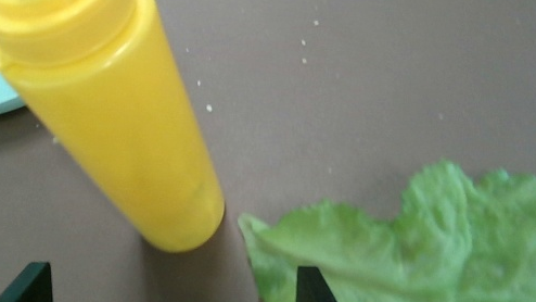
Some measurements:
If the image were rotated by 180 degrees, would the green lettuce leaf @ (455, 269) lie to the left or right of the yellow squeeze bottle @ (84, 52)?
Left
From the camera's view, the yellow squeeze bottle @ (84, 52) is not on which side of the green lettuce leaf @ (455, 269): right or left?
Right
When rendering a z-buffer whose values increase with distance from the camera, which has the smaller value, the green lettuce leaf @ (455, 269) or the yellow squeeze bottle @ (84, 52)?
The yellow squeeze bottle
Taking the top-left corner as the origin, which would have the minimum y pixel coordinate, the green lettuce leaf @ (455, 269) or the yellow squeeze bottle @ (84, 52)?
The yellow squeeze bottle
